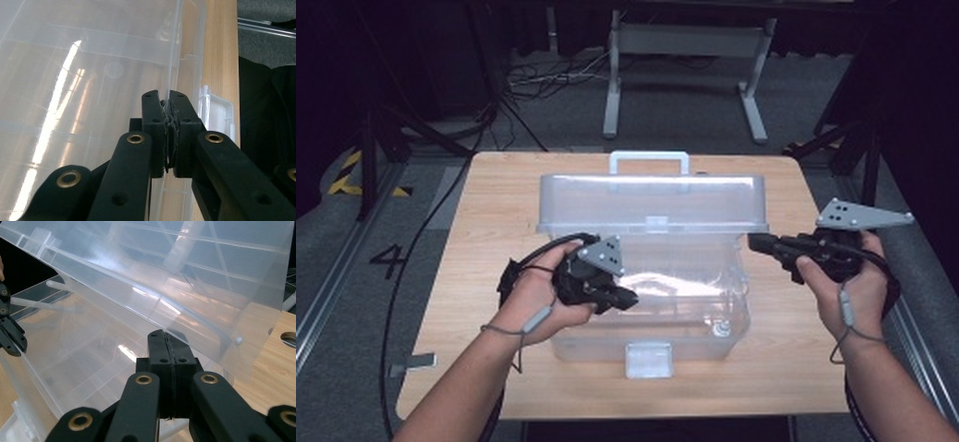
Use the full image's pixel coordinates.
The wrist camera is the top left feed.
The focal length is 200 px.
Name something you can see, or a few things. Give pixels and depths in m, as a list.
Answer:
- latch (217,111): 0.203 m

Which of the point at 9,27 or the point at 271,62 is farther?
the point at 271,62

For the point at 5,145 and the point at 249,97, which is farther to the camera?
the point at 249,97

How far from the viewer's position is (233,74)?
0.999 ft

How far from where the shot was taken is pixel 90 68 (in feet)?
0.790

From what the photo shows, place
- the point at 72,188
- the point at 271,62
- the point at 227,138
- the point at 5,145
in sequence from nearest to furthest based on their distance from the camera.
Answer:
the point at 72,188, the point at 227,138, the point at 5,145, the point at 271,62

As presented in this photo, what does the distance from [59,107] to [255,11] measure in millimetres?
1314

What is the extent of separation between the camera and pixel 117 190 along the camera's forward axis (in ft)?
0.178

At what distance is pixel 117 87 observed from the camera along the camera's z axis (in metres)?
0.237

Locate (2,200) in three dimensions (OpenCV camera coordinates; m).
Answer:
(-0.133, 0.082, 0.182)

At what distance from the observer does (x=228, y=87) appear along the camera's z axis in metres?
0.295

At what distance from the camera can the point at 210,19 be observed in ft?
1.135

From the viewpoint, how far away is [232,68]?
1.012ft

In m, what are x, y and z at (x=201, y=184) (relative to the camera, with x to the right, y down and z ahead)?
(0.020, 0.028, 0.075)

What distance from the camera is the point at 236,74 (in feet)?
0.999

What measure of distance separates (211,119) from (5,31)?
26.3 centimetres

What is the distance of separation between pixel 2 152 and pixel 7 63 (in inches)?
4.03

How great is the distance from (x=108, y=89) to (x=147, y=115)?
6.03 inches
